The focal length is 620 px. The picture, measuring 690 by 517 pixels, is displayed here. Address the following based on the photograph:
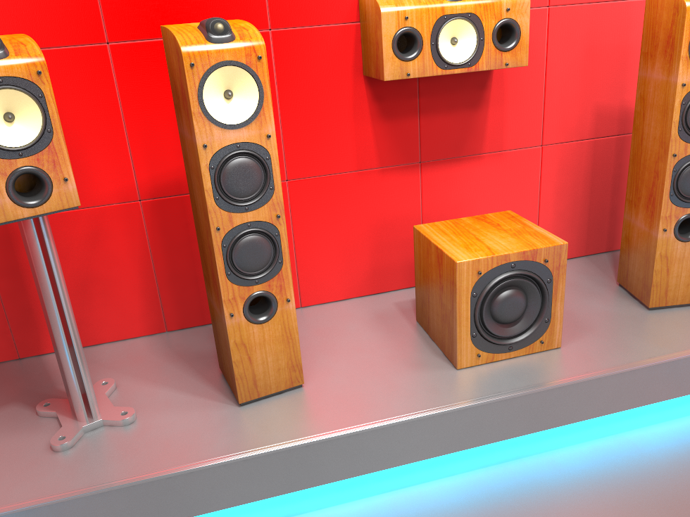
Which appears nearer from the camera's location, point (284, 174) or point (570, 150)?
point (284, 174)

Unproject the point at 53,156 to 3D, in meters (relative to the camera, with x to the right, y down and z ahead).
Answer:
(-0.69, -0.24, 1.49)

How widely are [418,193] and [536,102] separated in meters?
0.56

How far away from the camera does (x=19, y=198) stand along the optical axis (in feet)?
4.82

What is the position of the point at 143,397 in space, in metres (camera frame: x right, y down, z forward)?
(-0.61, 0.42, 1.90)

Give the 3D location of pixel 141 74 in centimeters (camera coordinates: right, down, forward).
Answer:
(-64, -57, 196)

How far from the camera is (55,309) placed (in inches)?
64.1

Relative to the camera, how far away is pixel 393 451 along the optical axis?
173cm

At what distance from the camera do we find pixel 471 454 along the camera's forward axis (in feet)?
6.30

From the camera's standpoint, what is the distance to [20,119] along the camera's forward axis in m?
1.45

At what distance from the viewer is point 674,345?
76.7 inches

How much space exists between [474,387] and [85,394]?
1.11 m

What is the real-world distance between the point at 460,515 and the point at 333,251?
3.38 ft

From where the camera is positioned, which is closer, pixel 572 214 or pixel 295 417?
pixel 295 417

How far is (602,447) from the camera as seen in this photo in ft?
6.26

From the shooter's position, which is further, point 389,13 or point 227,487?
point 389,13

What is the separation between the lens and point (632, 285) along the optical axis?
88.9 inches

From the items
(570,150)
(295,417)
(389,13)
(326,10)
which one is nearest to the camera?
(295,417)

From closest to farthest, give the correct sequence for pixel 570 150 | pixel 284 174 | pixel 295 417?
1. pixel 295 417
2. pixel 284 174
3. pixel 570 150

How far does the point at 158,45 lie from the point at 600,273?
1.83 m

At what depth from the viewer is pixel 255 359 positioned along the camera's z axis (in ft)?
5.85

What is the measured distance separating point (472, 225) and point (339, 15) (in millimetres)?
815

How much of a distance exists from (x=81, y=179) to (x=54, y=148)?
1.84ft
